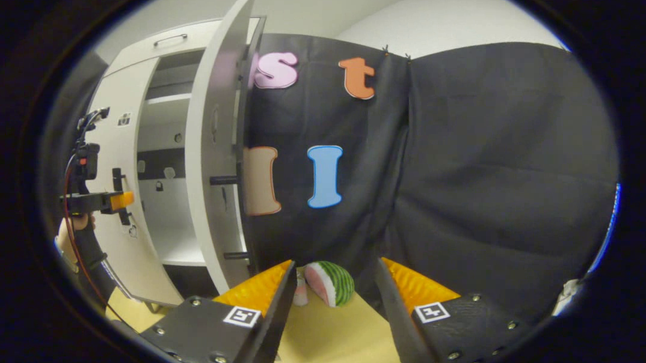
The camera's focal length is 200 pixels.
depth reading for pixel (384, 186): 0.91 m
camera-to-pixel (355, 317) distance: 0.59 m
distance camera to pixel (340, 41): 0.73 m
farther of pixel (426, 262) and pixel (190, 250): pixel (426, 262)
